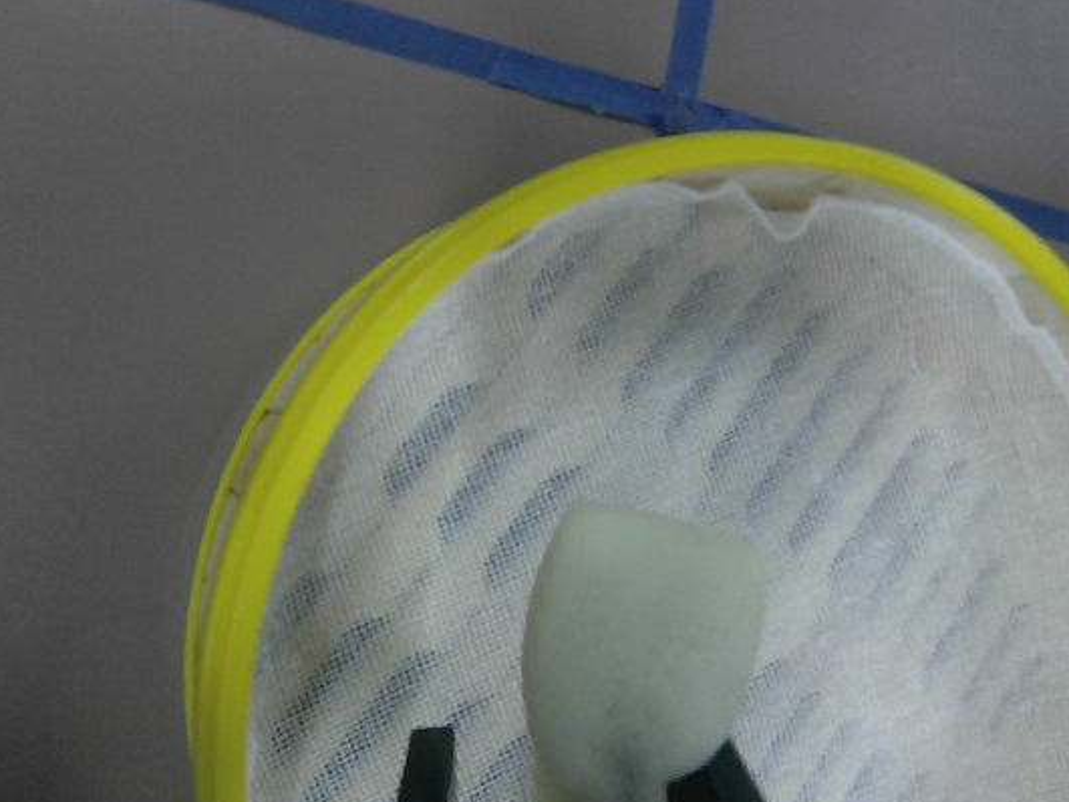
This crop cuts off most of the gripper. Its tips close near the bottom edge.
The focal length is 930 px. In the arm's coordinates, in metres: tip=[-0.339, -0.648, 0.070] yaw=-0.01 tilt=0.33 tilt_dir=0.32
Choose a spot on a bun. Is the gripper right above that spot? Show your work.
Bun: at (643, 647)
Spot straight below the gripper: (568, 783)
Gap right in the image: about 0.010 m
Gap up in the image: about 0.025 m
Image right, in the arm's axes = (cos(yaw), sin(yaw)) = (cos(-0.01), sin(-0.01)) = (1.000, -0.010)
Image up, in the arm's axes = (-sin(yaw), cos(yaw)) = (0.010, 1.000)
Move = gap right * image right + gap up * image up = 0.010 * (1.000, -0.010) + 0.025 * (0.010, 1.000) = (0.010, 0.025) m
Target = tip + move = (-0.339, -0.648) + (0.010, 0.025) = (-0.329, -0.623) m
Distance to move = sqrt(0.010^2 + 0.025^2) = 0.027 m
Lined up (within 0.02 m)? 0.027 >= 0.02, so no
